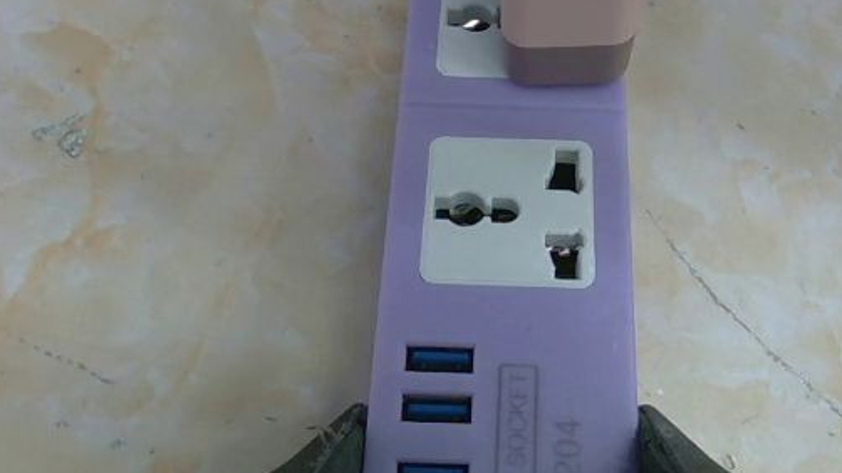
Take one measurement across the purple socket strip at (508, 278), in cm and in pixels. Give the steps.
True span: about 4.8 cm
Endpoints: (383, 275), (631, 281)
Span in the image = sqrt((631 - 383)^2 + (281 - 275)^2) = 248 px
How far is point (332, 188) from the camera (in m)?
0.177
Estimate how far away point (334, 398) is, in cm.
15.9
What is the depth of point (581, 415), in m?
0.130
